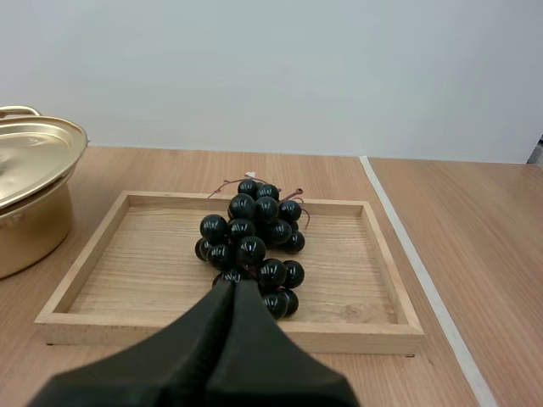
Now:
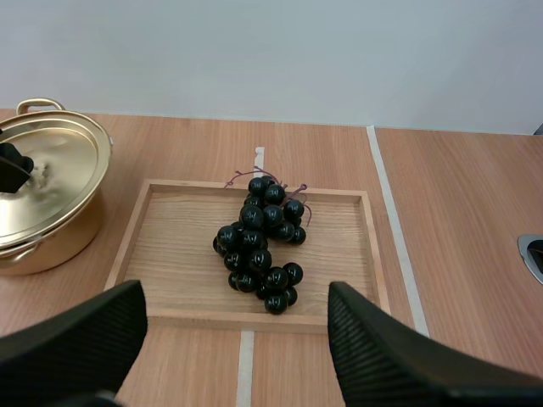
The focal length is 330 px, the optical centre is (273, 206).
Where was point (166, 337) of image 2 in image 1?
hidden
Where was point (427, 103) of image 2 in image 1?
[417, 130]
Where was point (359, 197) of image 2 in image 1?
[360, 208]
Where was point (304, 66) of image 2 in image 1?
[294, 92]
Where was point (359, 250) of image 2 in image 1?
[367, 259]
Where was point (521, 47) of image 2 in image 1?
[499, 72]
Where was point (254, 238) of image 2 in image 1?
[244, 227]
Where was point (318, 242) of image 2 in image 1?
[319, 252]
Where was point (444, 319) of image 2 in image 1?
[483, 333]
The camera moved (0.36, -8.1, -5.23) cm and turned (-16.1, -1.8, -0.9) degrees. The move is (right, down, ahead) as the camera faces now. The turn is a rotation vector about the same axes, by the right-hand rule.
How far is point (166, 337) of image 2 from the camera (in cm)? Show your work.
In image 1: hidden, so can't triangulate
Estimated depth ≈ 29.4 cm
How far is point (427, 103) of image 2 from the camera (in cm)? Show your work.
In image 1: (417, 130)
Lens distortion: small
With the camera's turn undone = (417, 130) rotated by (16.1, 1.8, 0.9) degrees = (449, 23)
Parallax in y = 23 - 103 = -80 px
Pixels from centre = 23 - 206 = -183 px
Depth = (focal length · move down - pixels from centre · move ahead) / parallax = (330 · (-8.1) - (-183) · (-5.23)) / (-80) = (-2673 - 957.09) / (-80) = -3630.09 / (-80) = 45.4 cm
